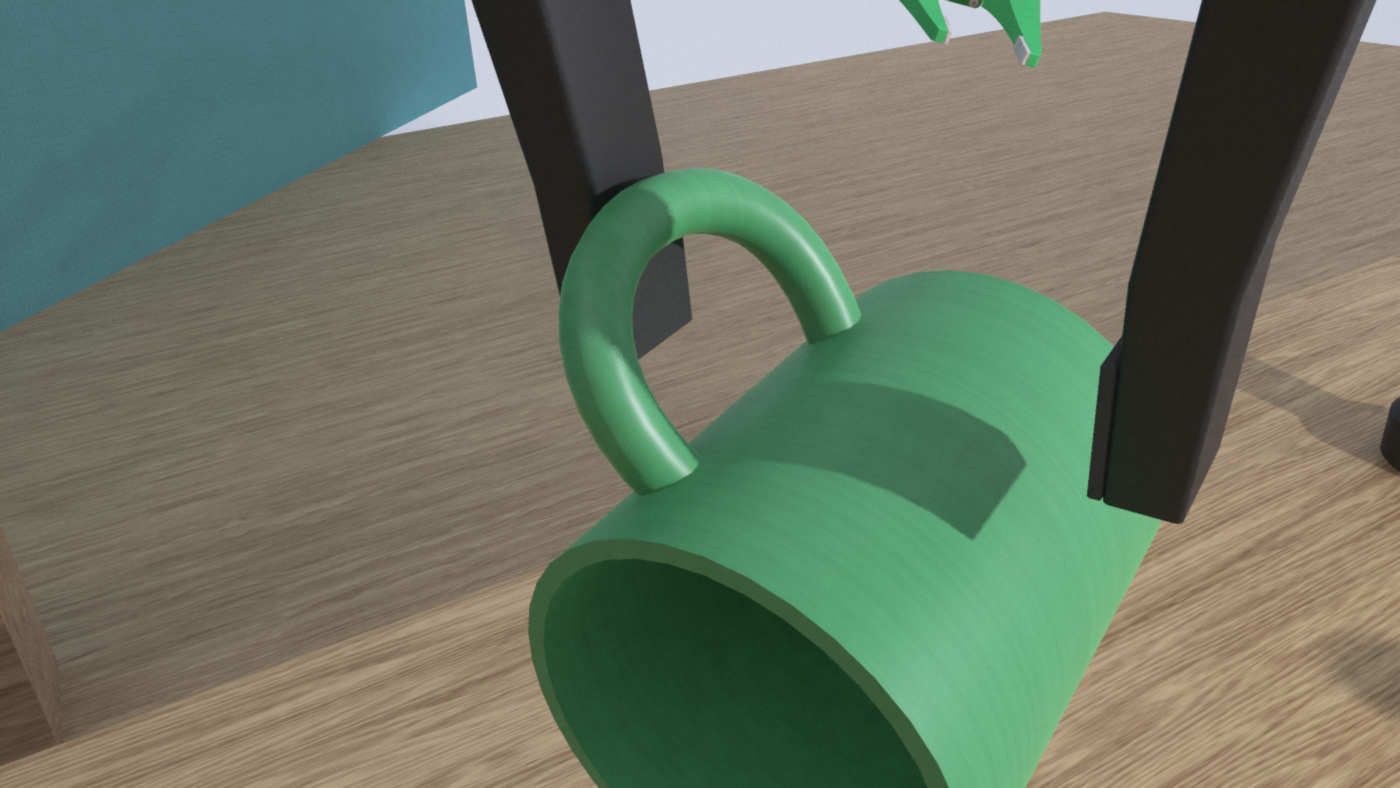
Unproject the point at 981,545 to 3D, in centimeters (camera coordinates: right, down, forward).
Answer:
(3.6, 1.9, 13.9)

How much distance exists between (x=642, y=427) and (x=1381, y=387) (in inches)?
29.64

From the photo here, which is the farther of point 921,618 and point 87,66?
point 87,66

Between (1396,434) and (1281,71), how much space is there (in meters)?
0.645

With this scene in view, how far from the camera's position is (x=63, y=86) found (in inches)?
109.25

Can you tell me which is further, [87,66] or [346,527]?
[87,66]

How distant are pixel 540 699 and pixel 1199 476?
42.7cm

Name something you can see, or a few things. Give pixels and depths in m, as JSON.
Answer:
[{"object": "mug", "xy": [830, 524], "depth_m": 0.133}]

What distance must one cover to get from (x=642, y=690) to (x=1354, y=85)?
4.798m

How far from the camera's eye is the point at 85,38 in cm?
283.4

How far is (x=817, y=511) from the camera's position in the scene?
0.134 meters

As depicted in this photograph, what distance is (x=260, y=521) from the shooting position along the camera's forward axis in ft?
5.926

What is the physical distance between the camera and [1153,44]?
16.548ft

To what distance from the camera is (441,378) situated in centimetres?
226.0

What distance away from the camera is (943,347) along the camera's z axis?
0.165 metres

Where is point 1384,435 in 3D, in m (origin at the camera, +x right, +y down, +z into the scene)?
(0.409, 0.025, 0.650)

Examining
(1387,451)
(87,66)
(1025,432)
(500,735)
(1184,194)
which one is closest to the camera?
(1184,194)

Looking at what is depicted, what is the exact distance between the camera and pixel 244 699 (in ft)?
1.712
